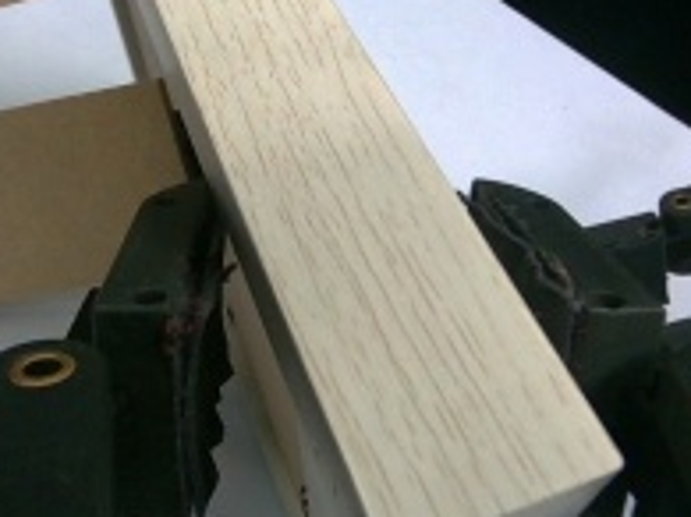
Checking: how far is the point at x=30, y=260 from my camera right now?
22.7 centimetres
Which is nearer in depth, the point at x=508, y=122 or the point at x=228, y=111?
The point at x=228, y=111
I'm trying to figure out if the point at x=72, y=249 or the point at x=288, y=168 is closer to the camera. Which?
The point at x=288, y=168
